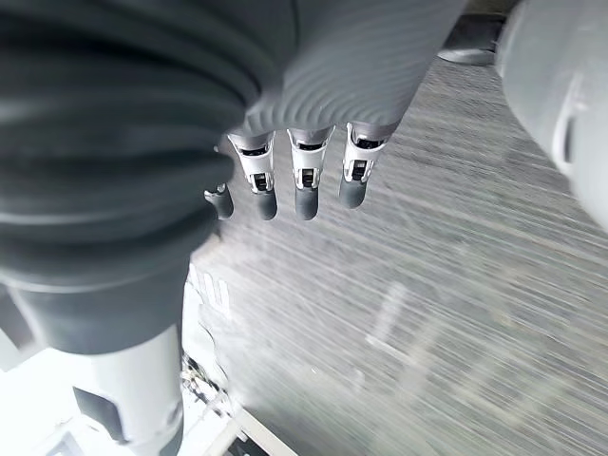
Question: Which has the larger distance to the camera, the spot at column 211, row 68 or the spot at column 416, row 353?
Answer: The spot at column 416, row 353.

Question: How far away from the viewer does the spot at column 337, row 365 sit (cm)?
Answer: 118.2 cm.

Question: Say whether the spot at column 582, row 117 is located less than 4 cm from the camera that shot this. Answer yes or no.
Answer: No.

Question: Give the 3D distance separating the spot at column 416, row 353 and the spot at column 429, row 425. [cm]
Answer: 30.6 cm.

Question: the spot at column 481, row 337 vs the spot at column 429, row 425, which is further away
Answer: The spot at column 429, row 425.

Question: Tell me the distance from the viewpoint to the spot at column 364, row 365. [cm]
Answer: 108.1 cm.

